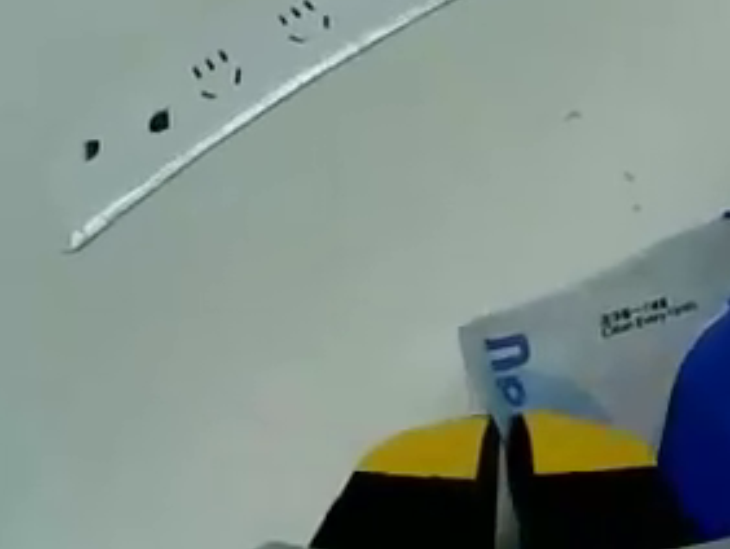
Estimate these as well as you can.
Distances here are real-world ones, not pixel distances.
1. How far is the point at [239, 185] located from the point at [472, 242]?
The distance separating the point at [239, 185] and the point at [472, 242] is roughly 8.3 centimeters.
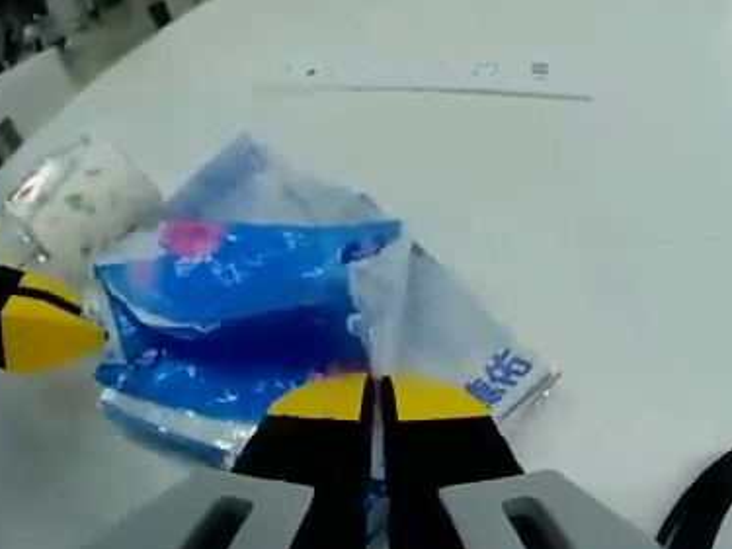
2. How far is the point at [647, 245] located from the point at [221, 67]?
The distance separating the point at [647, 245] and the point at [221, 67] is roughly 45.1 centimeters.
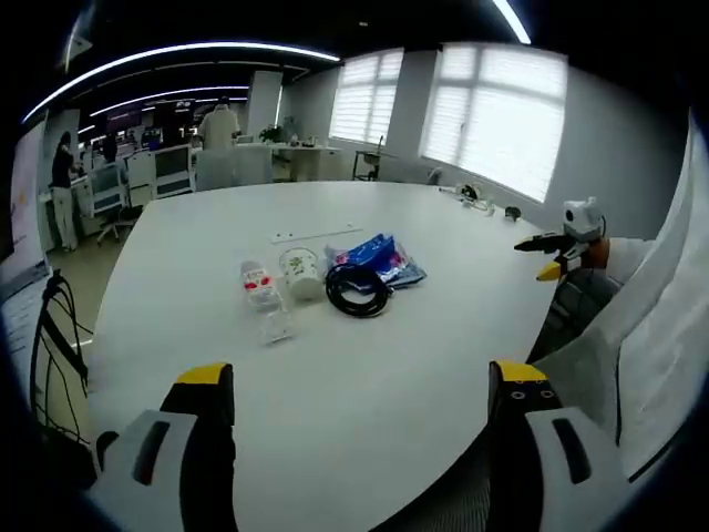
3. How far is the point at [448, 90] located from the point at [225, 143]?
The distance separating the point at [448, 90] and the point at [225, 143] is roughly 279.2 centimeters.
